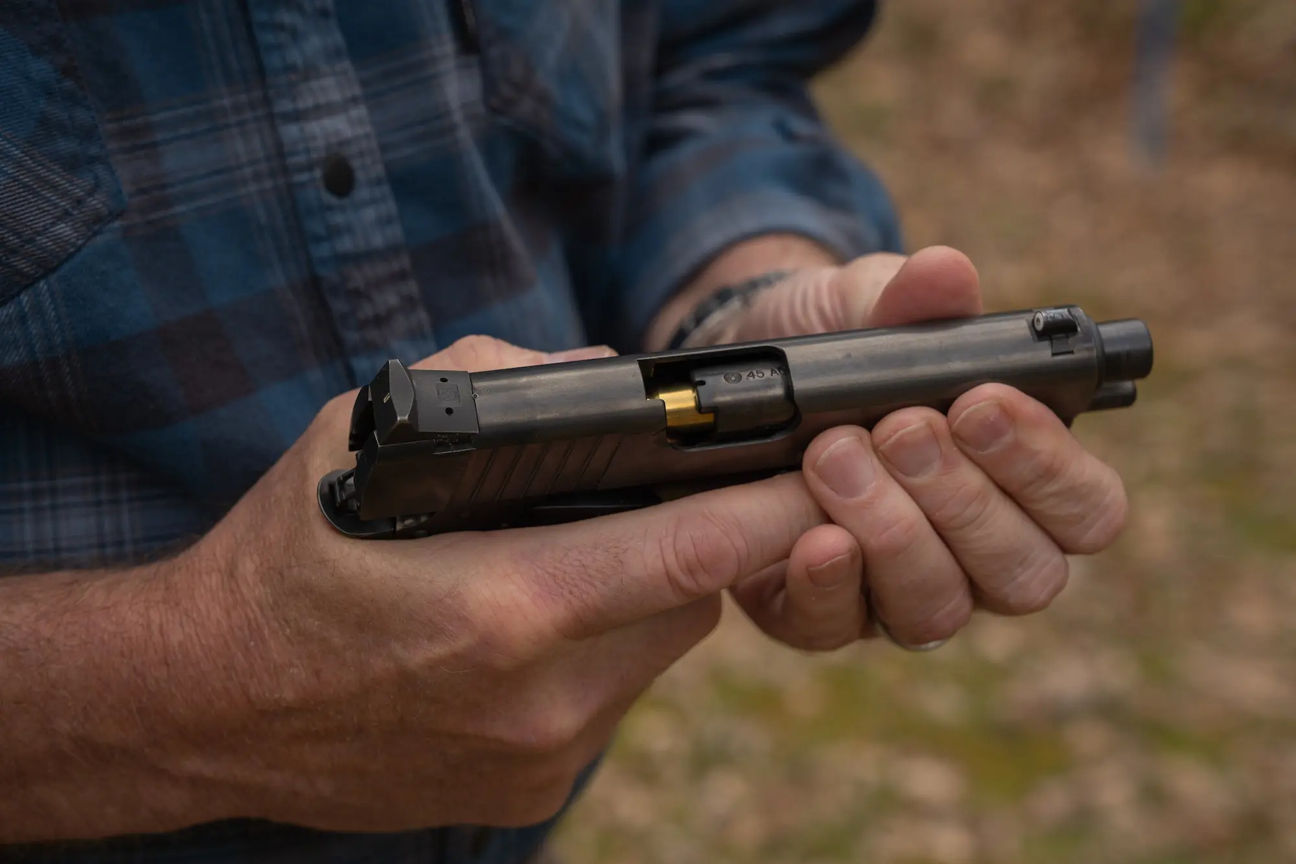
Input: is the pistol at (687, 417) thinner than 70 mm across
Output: Yes
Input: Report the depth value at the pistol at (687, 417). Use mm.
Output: 381
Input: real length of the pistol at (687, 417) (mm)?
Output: 205
